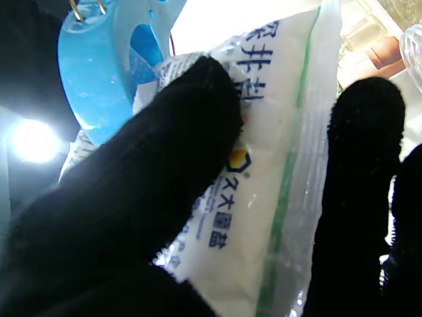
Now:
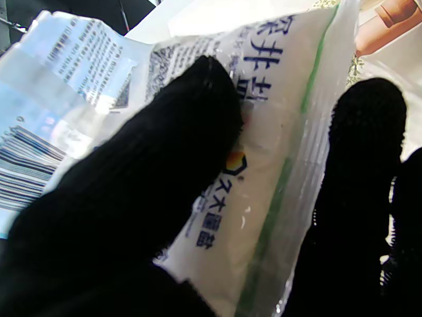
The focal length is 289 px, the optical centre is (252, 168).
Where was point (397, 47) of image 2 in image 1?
hidden
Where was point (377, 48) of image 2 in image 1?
hidden
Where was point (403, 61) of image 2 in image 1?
hidden
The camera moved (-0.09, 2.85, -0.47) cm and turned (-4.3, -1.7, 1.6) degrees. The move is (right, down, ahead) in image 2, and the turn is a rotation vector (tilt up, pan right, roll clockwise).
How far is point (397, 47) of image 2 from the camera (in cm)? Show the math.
In image 1: hidden, so can't triangulate
Depth ≈ 62.9 cm
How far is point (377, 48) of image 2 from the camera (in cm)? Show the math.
In image 1: hidden, so can't triangulate
Depth ≈ 64.9 cm
